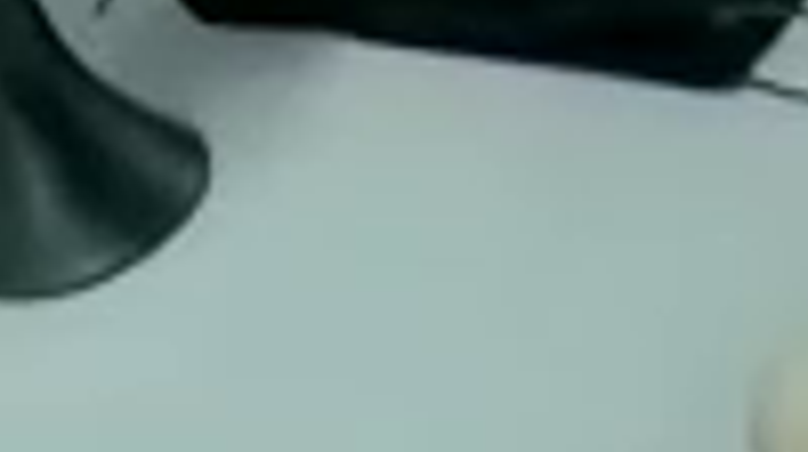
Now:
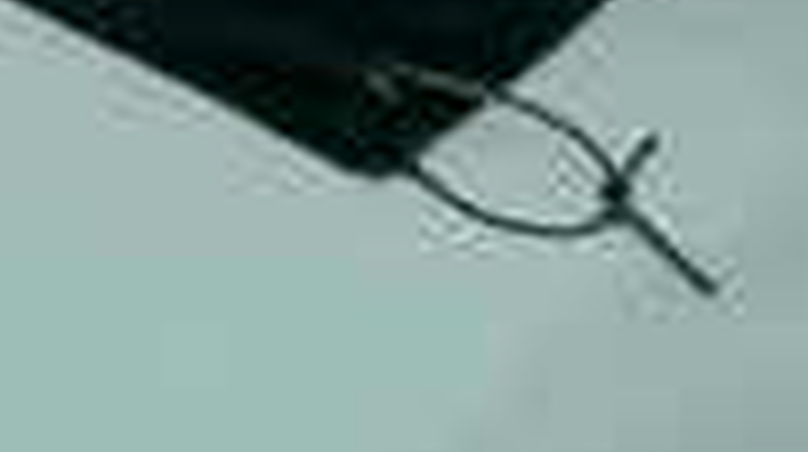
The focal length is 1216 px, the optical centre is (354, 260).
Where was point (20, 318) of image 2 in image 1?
[509, 226]
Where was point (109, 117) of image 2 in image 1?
[502, 102]
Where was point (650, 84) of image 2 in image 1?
out of view
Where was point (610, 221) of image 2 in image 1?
out of view
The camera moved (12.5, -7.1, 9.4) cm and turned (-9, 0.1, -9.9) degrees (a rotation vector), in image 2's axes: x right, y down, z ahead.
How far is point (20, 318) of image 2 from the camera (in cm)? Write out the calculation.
Match in image 1: (509, 226)
Lens distortion: small
With the camera's turn undone = (509, 226) rotated by (9, -0.1, 9.9) degrees = (529, 61)
Parallax in x = 529 - 20 = 509 px
Pixels from centre = 529 - 354 = 175 px
Depth = (focal length * move right - pixels from centre * move ahead) / parallax = (1216 * 12.5 - 175 * 9.4) / 509 = (15200 - 1645) / 509 = 13555 / 509 = 26.6 cm
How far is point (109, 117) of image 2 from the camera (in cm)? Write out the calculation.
Match in image 1: (502, 102)
Lens distortion: small
With the camera's turn undone = (502, 102) rotated by (9, -0.1, 9.9) degrees = (547, -68)
Parallax in x = 547 - 109 = 438 px
Pixels from centre = 547 - 354 = 193 px
Depth = (focal length * move right - pixels from centre * move ahead) / parallax = (1216 * 12.5 - 193 * 9.4) / 438 = (15200 - 1814.2) / 438 = 13385.8 / 438 = 30.6 cm
